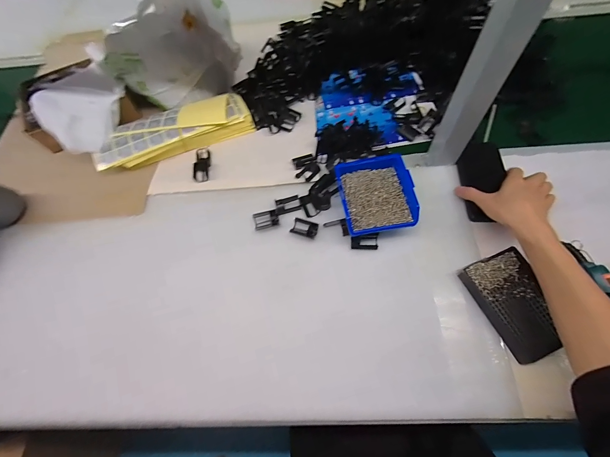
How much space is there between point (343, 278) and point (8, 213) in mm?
640

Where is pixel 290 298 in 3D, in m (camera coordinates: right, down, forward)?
(-0.022, 0.112, 0.468)

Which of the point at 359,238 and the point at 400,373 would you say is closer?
the point at 400,373

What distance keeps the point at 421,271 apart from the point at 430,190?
162 mm

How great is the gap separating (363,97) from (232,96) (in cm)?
29.0

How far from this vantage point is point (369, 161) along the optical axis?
1.643ft

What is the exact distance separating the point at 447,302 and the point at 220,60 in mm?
648

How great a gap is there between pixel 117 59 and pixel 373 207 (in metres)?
0.58

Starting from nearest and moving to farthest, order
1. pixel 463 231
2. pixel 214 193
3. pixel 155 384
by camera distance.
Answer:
1. pixel 155 384
2. pixel 463 231
3. pixel 214 193

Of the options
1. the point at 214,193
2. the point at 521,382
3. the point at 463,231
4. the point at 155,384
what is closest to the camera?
the point at 521,382

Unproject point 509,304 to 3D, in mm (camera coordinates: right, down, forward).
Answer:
(292, 108, 421)

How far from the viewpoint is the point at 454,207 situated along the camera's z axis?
517mm

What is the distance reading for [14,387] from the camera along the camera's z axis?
458 millimetres

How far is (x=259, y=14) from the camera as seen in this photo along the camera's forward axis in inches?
35.29

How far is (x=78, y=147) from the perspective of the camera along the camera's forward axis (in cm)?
58.1

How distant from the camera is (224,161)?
1.987ft

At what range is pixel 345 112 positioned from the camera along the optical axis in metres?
0.66

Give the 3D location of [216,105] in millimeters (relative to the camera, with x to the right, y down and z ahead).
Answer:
(-185, -256, 615)

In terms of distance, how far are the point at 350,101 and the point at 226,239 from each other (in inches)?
16.64

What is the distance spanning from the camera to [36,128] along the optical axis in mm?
622

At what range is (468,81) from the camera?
1.344ft

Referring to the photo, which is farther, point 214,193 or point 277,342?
point 214,193

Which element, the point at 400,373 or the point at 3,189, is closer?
the point at 400,373
